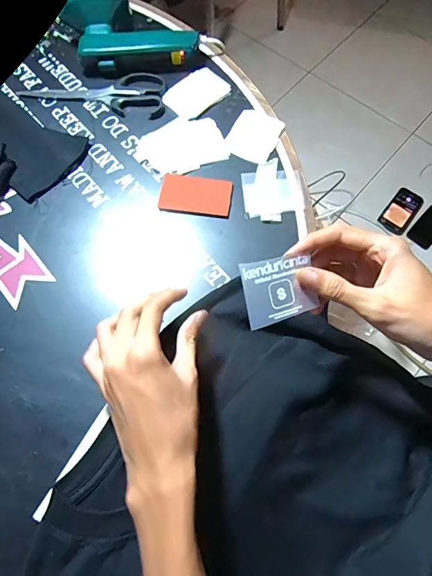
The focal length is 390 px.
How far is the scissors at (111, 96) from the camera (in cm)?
53.8
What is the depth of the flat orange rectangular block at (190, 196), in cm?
47.5
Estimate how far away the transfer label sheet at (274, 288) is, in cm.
31.1
